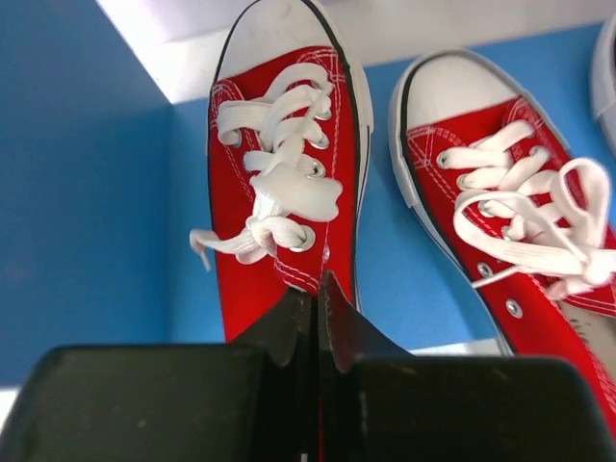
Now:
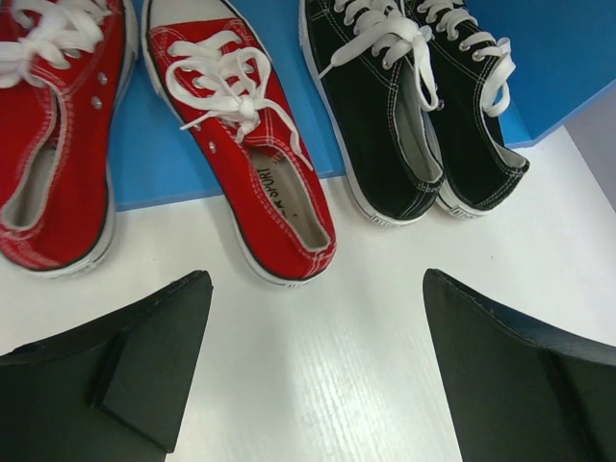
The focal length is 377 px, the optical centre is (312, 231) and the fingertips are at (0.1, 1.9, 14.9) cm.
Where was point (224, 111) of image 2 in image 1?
[552, 271]
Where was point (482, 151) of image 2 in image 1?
out of view
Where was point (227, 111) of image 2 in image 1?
[558, 272]
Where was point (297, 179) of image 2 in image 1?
out of view
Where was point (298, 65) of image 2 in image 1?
[592, 141]
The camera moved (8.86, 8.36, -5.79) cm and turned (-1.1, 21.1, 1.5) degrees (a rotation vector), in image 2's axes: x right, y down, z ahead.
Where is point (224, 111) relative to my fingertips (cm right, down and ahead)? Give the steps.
Match in image 1: (552, 271)
Lens distortion: small
With the camera's turn undone = (552, 271) rotated by (1.1, -21.1, -1.5) degrees = (388, 255)
Shift in x = 388 - 224 = 164 px
Pixels from centre = 388 - 312 = 76 px
Depth = (focal length * move right - pixels from centre * move ahead) / shift = (377 * 8.86 - 76 * (-5.79)) / 164 = (3340.22 - (-440.04)) / 164 = 3780.26 / 164 = 23.1 cm
Right of the camera = (x - centre x) * depth / focal length = (224 - 312) * 23.1 / 377 = -5.4 cm
Down from the camera = (y - centre y) * depth / focal length = (111 - 231) * 23.1 / 377 = -7.4 cm
Offset = (right, down, depth) - fingertips = (-5.4, -7.4, 23.1) - (0.1, 1.9, 14.9) = (-5.5, -9.3, 8.2) cm
Would closing now pinch that exact spot? no
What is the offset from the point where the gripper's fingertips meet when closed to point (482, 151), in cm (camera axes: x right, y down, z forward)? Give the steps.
Match in image 1: out of view, so can't triangulate
Depth ≈ 27.1 cm
Right of the camera = (x - centre x) * depth / focal length = (482 - 312) * 27.1 / 377 = 12.2 cm
Down from the camera = (y - centre y) * depth / focal length = (151 - 231) * 27.1 / 377 = -5.8 cm
Offset = (right, down, depth) - fingertips = (12.2, -5.8, 27.1) - (0.1, 1.9, 14.9) = (12.1, -7.7, 12.2) cm
Would closing now pinch that exact spot? no
